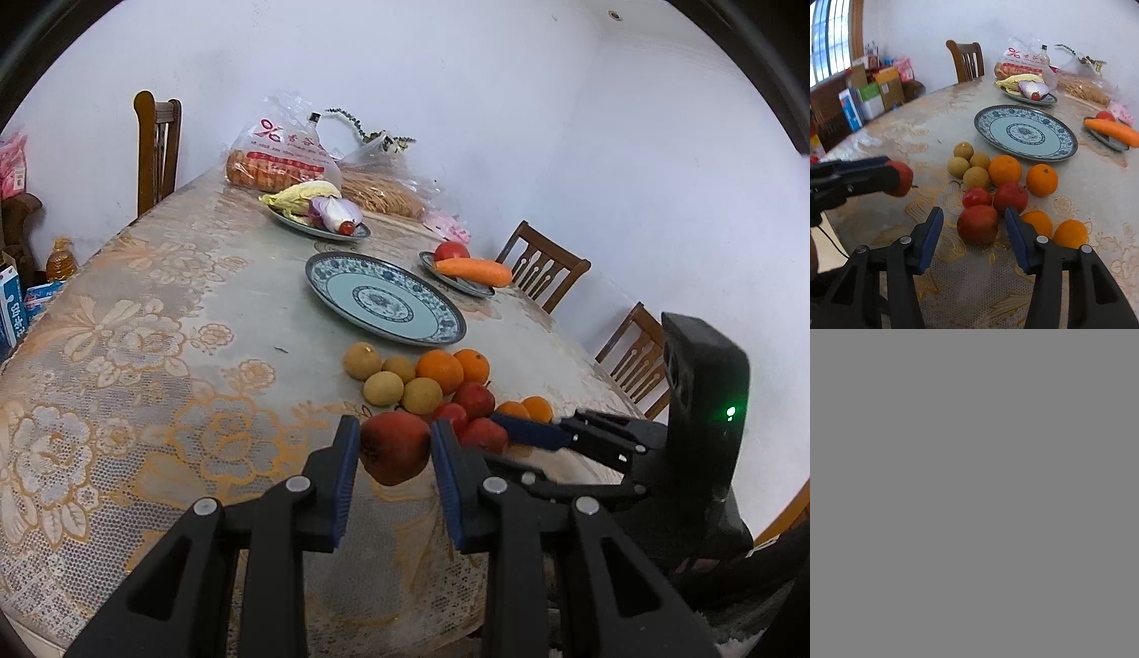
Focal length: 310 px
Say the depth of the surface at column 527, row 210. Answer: Depth: 1554 mm.
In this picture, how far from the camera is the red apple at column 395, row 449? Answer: About 116 mm.
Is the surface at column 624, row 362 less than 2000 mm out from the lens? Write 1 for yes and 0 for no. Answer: 1
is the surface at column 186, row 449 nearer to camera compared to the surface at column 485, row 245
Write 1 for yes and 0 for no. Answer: 1
